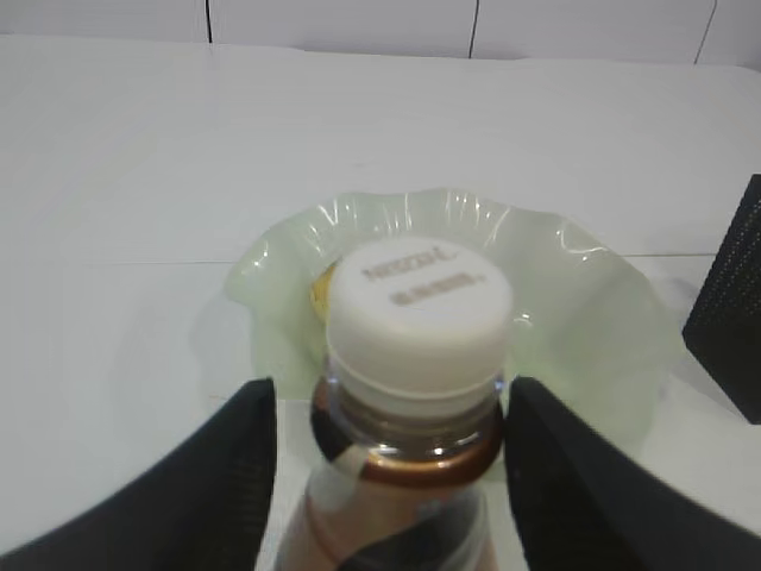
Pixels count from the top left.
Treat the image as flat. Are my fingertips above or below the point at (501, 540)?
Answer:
Above.
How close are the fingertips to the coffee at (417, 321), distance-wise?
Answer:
Roughly 38 millimetres.
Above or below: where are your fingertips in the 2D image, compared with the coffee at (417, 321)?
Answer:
Below.
